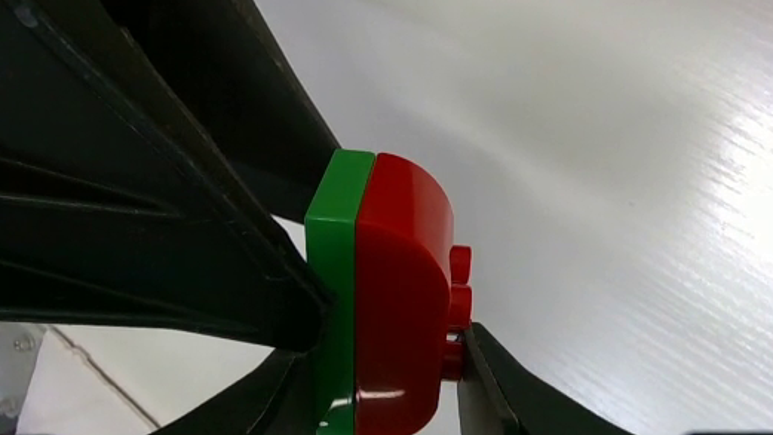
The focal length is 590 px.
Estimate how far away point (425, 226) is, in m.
0.115
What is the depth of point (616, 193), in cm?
23.9
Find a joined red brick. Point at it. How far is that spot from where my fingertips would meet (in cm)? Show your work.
Where the fingertips would meet: pixel (388, 335), depth ≈ 14.9 cm
Joined red brick: pixel (404, 288), depth ≈ 11.3 cm
Ahead = object depth - fingertip depth = 11.3 - 14.9 = -3.6 cm
Right of the fingertips ≈ 0.4 cm
Down from the fingertips ≈ -1.4 cm
Distance = √(ahead² + right² + down²) = √((-3.6)² + 0.4² + (-1.4)²) = 3.9 cm
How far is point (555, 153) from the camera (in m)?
0.247
